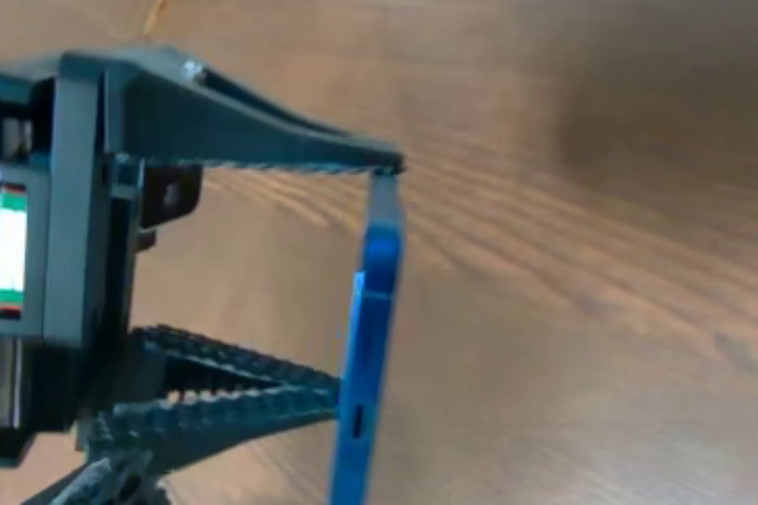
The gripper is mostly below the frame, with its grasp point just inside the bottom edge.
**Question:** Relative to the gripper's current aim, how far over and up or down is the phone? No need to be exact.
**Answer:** left 9 millimetres; up 19 millimetres

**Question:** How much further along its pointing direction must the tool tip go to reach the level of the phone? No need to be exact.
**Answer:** around 41 millimetres

